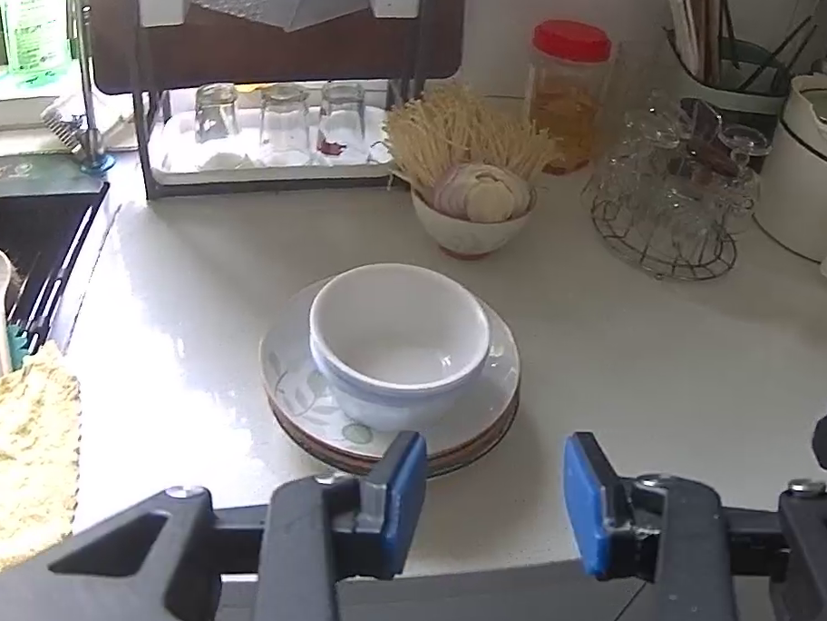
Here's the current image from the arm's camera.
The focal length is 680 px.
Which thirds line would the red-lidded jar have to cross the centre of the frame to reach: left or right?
Left

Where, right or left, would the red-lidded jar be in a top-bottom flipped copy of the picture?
Right

